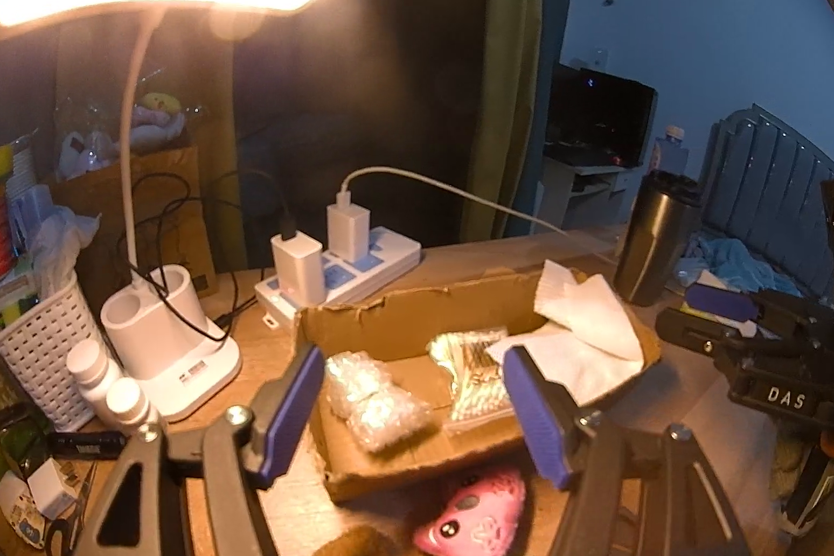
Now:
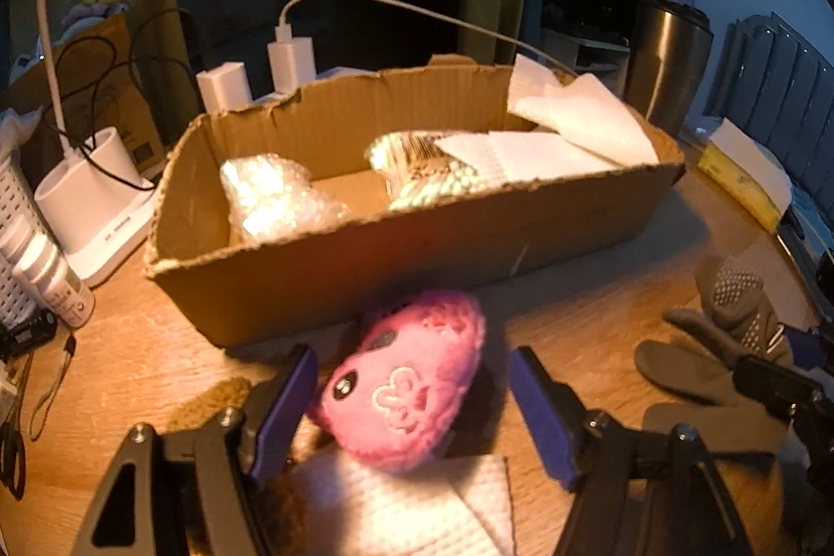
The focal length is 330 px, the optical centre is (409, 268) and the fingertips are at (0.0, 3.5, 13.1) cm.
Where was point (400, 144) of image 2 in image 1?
[456, 344]
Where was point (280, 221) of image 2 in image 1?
[386, 421]
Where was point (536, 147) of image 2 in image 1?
[557, 349]
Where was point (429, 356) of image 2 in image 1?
[499, 510]
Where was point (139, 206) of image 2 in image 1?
[211, 353]
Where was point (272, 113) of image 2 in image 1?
[360, 314]
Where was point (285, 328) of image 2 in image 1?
[386, 490]
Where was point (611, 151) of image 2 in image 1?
[610, 347]
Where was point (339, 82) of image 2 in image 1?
[416, 293]
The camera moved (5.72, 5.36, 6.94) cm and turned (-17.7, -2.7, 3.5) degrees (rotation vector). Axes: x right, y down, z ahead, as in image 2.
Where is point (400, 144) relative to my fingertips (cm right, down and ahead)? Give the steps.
Same point in image 1: (456, 344)
Lens distortion: too large to triangulate
Estimated depth ≈ 18.6 cm
Right of the camera ≈ -0.6 cm
Down from the camera ≈ -7.3 cm
From the fingertips = (right, down, depth) − fingertips = (-0.6, -7.3, 18.6) − (0.0, 3.5, 13.1) = (-0.6, -10.8, 5.5) cm
If I closed now, would that point be between the fingertips? no
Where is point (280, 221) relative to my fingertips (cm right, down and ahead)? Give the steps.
Same point in image 1: (386, 421)
Lens distortion: small
With the camera's turn undone = (386, 421) rotated by (17.7, 2.7, -3.5) degrees = (409, 310)
Shift in x = 409 − 280 = 129 px
Pixels from centre = 409 − 409 = 0 px
Depth = (focal length × move right − pixels from centre × move ahead) ÷ shift = (330 × 5.72 − 0 × 6.94) ÷ 129 = (1887.6 − 0) ÷ 129 = 1887.6 ÷ 129 = 14.6 cm
Right of the camera ≈ -6.1 cm
Down from the camera ≈ -2.2 cm
From the fingertips = (right, down, depth) − fingertips = (-6.1, -2.2, 14.6) − (0.0, 3.5, 13.1) = (-6.1, -5.7, 1.5) cm
If I closed now, would that point be between the fingertips? no
